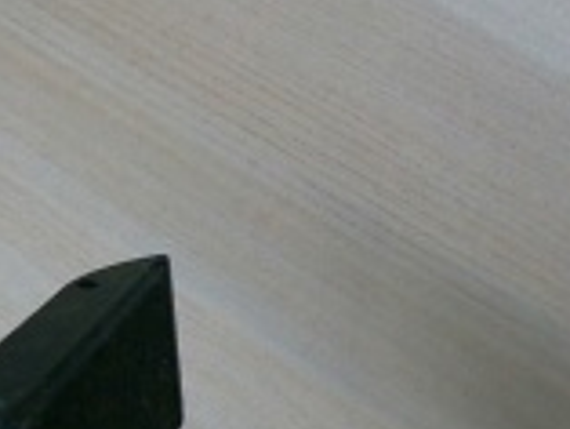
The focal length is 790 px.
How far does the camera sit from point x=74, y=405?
Approximately 3.0 in.
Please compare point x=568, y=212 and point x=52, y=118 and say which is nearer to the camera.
Point x=568, y=212.
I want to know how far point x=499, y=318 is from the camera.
Approximately 6.1 in.
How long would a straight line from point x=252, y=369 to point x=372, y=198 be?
Approximately 1.7 in.
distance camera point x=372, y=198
Approximately 6.5 in.
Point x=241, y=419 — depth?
Approximately 6.5 in.
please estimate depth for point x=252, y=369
Approximately 6.5 in.
